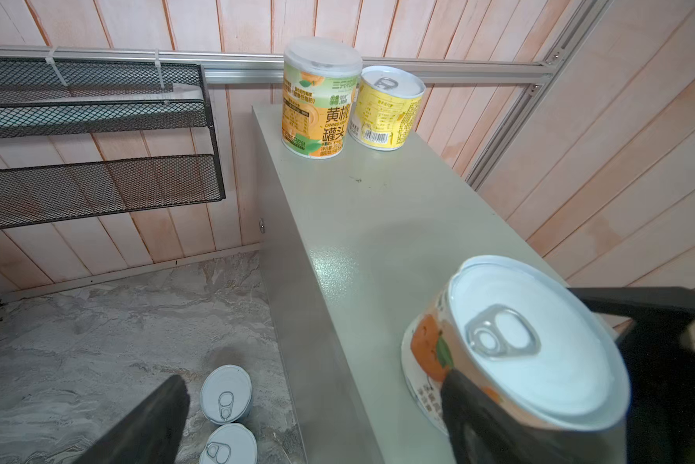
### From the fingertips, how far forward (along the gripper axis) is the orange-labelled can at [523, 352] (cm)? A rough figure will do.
2 centimeters

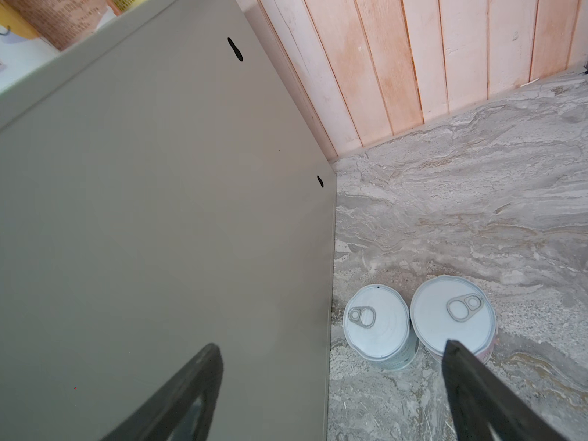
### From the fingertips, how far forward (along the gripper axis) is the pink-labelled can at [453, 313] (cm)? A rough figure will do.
11 centimeters

